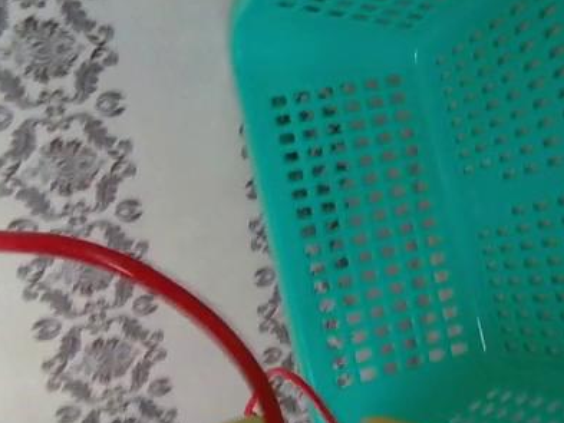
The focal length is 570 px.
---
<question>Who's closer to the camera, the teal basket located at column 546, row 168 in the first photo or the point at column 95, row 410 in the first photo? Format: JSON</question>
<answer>{"value": "teal basket located at column 546, row 168 in the first photo"}</answer>
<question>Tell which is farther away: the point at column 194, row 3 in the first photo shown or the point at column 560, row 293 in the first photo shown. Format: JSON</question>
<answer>{"value": "point at column 194, row 3 in the first photo shown"}</answer>
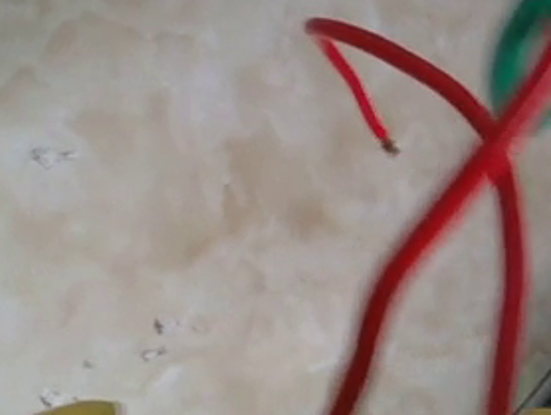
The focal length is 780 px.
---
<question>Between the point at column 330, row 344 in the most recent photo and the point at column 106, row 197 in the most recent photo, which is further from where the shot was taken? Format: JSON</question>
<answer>{"value": "point at column 330, row 344 in the most recent photo"}</answer>
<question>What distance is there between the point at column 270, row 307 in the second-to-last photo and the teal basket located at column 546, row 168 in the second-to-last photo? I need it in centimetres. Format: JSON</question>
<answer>{"value_cm": 19.9}</answer>
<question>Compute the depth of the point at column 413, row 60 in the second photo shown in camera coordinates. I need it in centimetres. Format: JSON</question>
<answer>{"value_cm": 38.8}</answer>
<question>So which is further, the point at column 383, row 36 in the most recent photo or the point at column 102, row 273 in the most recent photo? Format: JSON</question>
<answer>{"value": "point at column 383, row 36 in the most recent photo"}</answer>
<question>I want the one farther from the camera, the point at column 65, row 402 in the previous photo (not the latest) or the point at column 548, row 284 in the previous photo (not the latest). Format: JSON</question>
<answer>{"value": "point at column 65, row 402 in the previous photo (not the latest)"}</answer>
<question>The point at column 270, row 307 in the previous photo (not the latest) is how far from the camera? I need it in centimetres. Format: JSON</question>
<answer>{"value_cm": 37.8}</answer>
